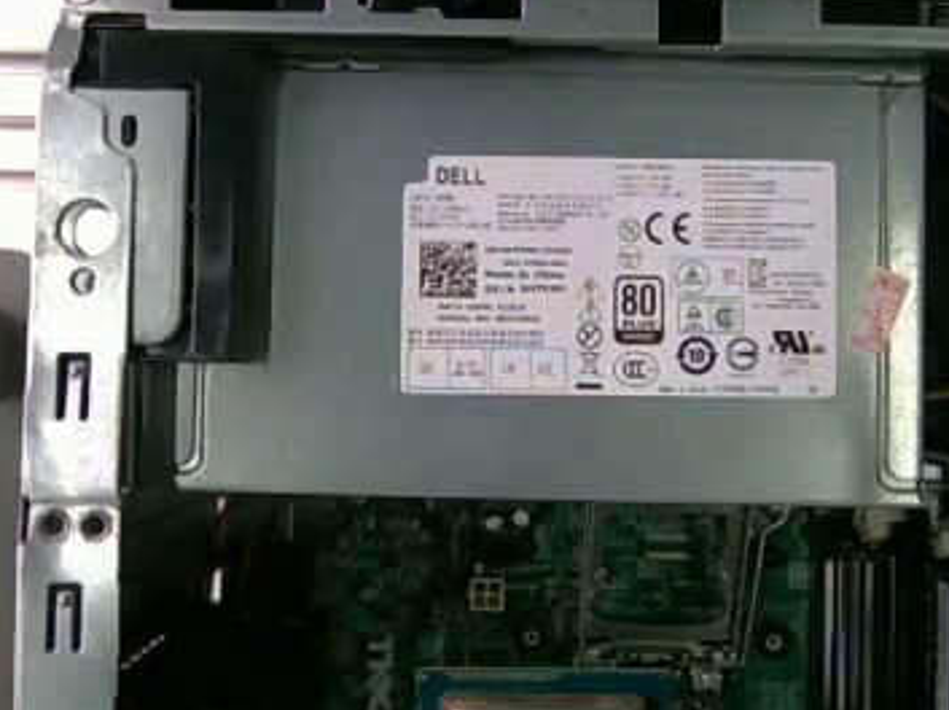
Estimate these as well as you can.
The power supply is at a depth of 190 mm.
The real-world length of the power supply comes to approximately 116 mm.
Width-wise, the power supply comes in at 78 mm.
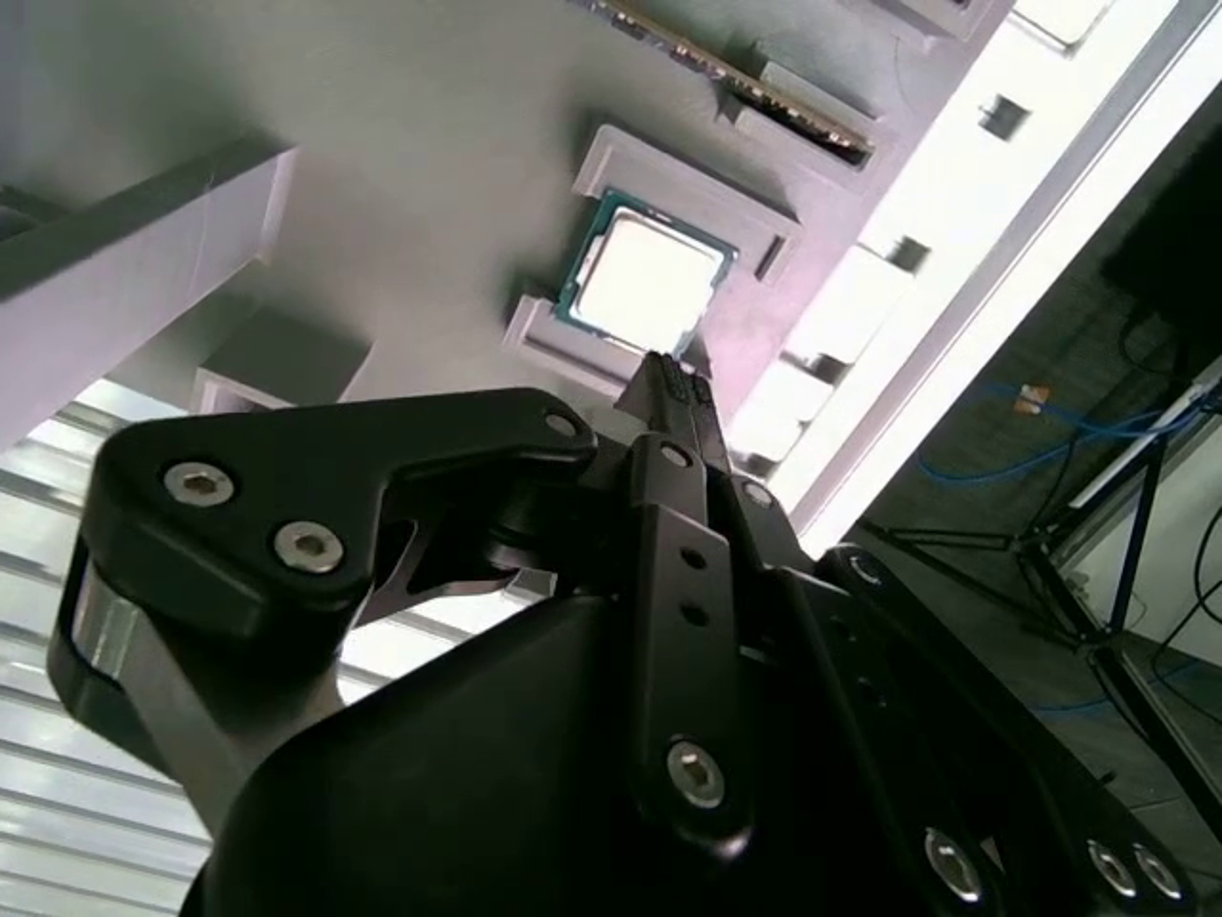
The cpu is at a depth of 196 mm.
Width-wise, the cpu comes in at 36 mm.
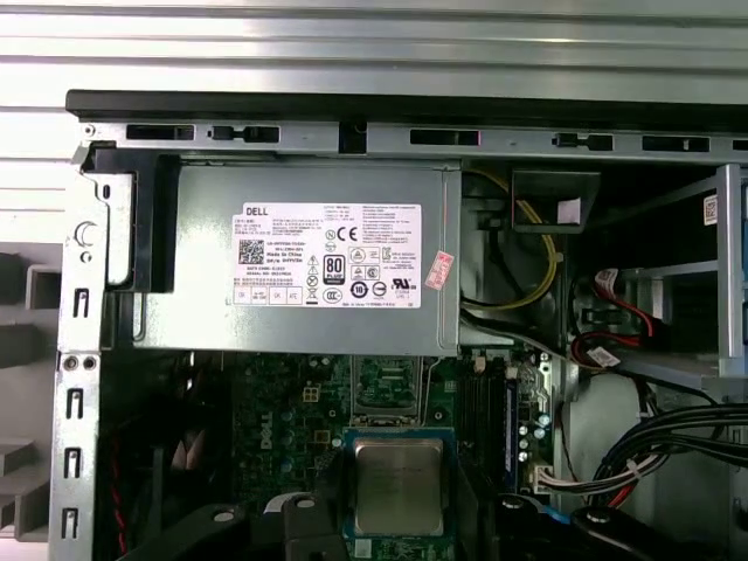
The grey power supply is at a depth of 189 mm.
Width-wise, the grey power supply comes in at 78 mm.
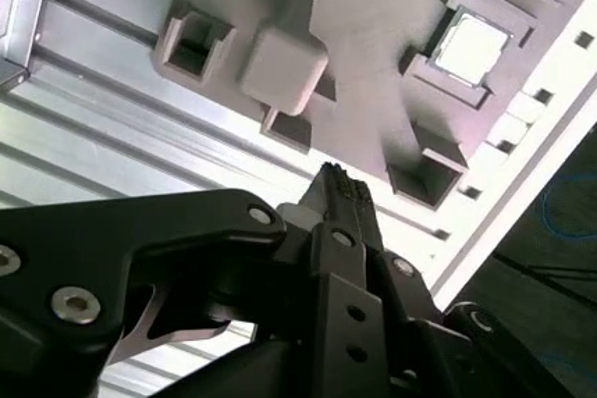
The cpu is at a depth of 325 mm.
